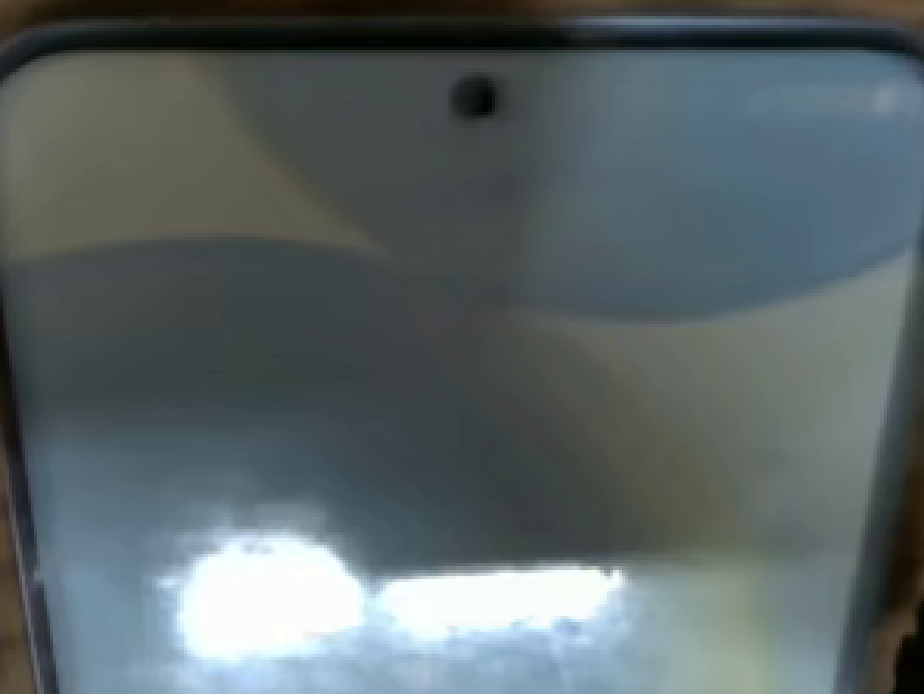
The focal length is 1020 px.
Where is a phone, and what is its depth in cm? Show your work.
Location: (458, 287)
Edges: (4, 434), (906, 434)
Apparent size = 906 - 4 = 902 px
Physical size: about 8.2 cm
Distance = focal length * physical size / apparent size = 1020 * 8.2 / 902 = 9.3 cm
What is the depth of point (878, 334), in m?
0.090
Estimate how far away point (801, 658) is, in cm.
10.2
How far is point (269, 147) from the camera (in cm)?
8.2
